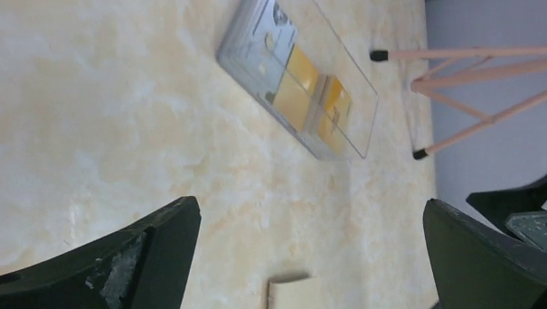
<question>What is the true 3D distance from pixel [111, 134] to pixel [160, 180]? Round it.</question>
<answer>I get 5 cm.</answer>
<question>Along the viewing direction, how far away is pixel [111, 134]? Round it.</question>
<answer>I'd say 29 cm.</answer>
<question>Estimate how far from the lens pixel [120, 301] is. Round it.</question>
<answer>The camera is 9 cm from pixel [120, 301].</answer>
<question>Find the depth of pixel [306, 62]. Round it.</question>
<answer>Looks like 46 cm.</answer>
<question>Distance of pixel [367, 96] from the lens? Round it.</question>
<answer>I'd say 60 cm.</answer>
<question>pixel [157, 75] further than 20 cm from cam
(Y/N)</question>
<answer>Y</answer>
